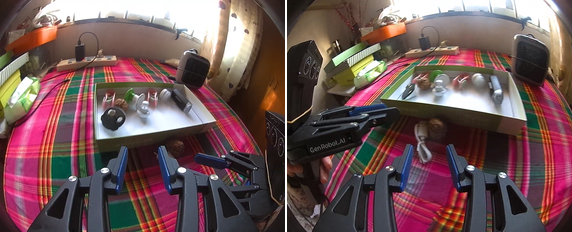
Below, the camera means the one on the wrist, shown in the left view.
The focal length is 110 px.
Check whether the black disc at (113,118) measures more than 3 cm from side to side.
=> yes
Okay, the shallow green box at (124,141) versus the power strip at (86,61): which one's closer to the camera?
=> the shallow green box
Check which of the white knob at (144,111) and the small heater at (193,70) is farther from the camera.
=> the small heater
